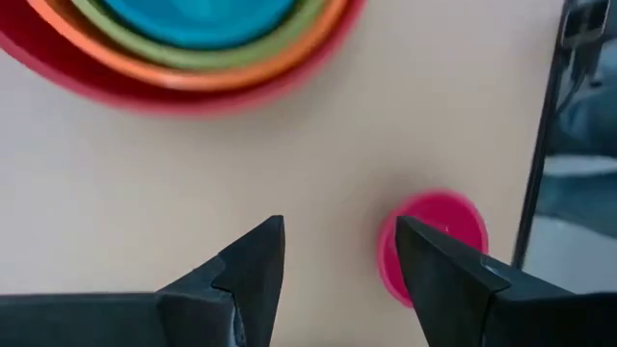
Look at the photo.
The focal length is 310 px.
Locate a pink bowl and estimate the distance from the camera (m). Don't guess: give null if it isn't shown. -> (439, 240), 0.084 meters
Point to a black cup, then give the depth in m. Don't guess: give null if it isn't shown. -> null
